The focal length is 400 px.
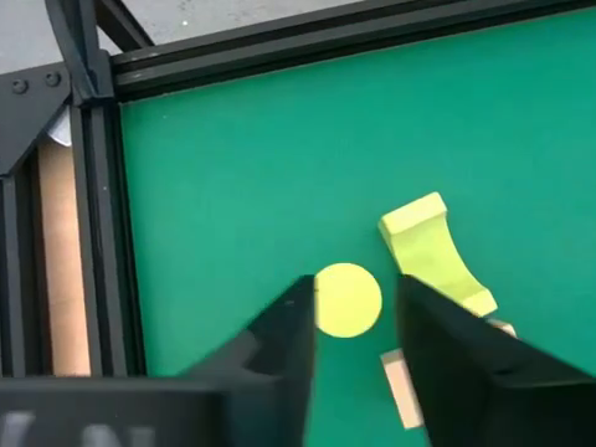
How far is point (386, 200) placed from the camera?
217 mm

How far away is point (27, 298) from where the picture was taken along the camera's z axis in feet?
0.756

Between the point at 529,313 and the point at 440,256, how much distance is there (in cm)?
5.5

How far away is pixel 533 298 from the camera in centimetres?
19.9

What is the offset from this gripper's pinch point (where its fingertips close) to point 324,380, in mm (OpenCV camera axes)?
(-1, 62, 101)

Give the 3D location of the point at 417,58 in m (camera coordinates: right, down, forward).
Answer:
(0.068, -0.093, 0.223)

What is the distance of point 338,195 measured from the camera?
221 mm

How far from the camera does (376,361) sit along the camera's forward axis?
0.207m

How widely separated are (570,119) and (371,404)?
0.602ft

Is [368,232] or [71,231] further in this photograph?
[71,231]

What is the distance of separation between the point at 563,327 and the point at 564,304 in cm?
1.1

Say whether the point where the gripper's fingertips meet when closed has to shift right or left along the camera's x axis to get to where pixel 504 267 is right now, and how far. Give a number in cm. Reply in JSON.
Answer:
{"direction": "right", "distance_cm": 9.2}

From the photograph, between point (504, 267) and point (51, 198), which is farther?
point (51, 198)

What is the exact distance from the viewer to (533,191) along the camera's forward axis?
8.07 inches

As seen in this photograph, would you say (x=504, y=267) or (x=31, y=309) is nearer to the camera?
(x=504, y=267)

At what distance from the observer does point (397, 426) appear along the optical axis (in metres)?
0.200

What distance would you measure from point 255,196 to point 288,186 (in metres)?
0.020

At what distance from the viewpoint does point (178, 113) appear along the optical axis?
242 millimetres

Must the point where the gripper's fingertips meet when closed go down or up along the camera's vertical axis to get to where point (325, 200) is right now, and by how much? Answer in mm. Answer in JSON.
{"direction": "up", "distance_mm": 33}

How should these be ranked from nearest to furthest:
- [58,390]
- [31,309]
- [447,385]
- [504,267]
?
[58,390], [447,385], [504,267], [31,309]

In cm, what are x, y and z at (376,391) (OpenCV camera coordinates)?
(4.1, 8.7, 20.4)

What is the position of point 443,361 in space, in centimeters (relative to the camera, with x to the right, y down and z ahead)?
(2.7, 2.6, 7.3)

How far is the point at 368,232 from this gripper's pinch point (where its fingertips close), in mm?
111

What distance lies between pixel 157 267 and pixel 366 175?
12.9cm

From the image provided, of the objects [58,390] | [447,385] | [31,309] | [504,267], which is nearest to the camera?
[58,390]

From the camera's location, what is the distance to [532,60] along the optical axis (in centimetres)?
21.3

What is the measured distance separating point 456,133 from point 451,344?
0.173 metres
